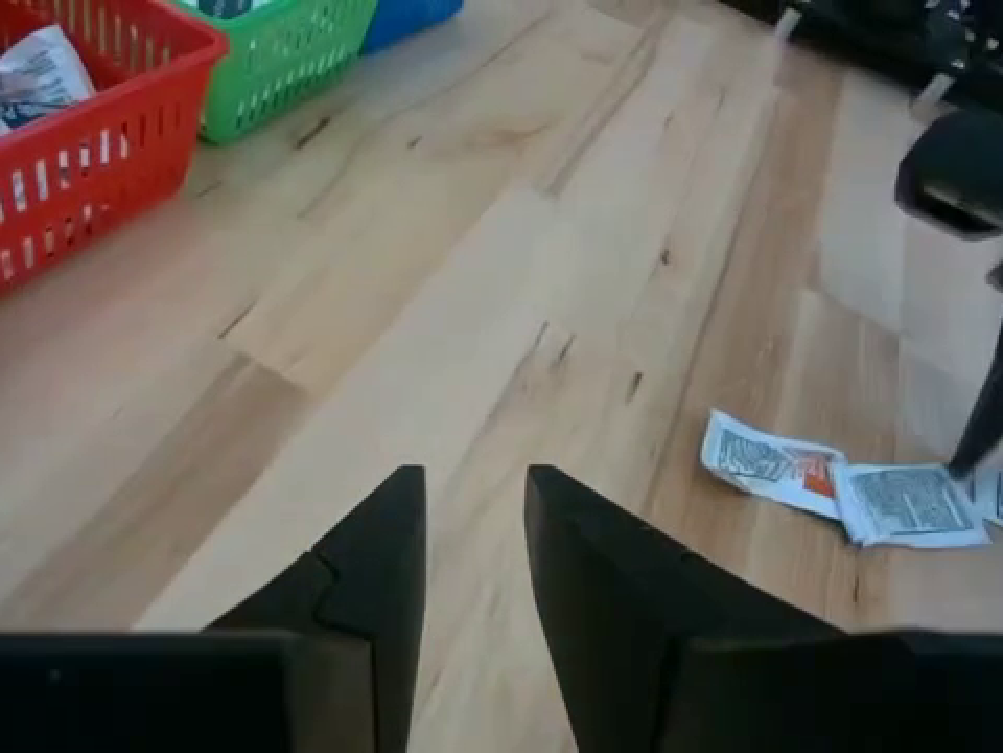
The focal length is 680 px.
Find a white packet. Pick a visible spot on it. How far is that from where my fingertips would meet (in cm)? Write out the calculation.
Where the fingertips would meet: pixel (481, 501), depth: about 11.0 cm
White packet: pixel (774, 467), depth: about 22.0 cm
Forward = object depth - fingertip depth = 22.0 - 11.0 = 11.0 cm
Right of the fingertips: about 10.6 cm
Down from the fingertips: about 0.9 cm
Total distance = sqrt(forward^2 + right^2 + down^2) = sqrt(11.0^2 + 10.6^2 + 0.9^2) = 15.3 cm
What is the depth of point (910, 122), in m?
0.425
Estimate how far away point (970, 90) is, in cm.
45.0
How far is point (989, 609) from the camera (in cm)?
20.6
